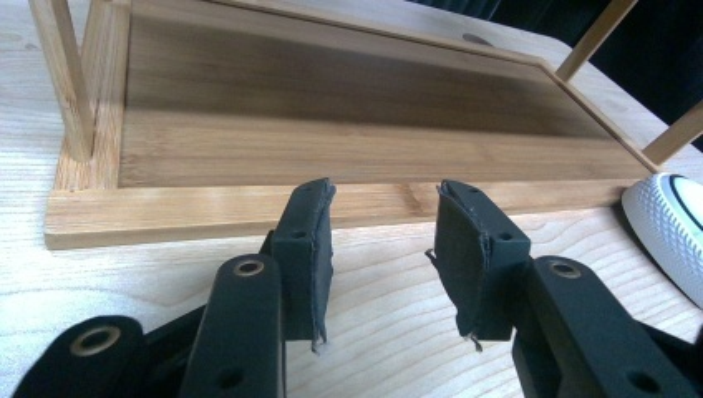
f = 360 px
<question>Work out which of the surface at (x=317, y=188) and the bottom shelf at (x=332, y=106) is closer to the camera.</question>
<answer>The surface at (x=317, y=188).</answer>
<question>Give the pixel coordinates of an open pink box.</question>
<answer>Open pink box not visible.</answer>
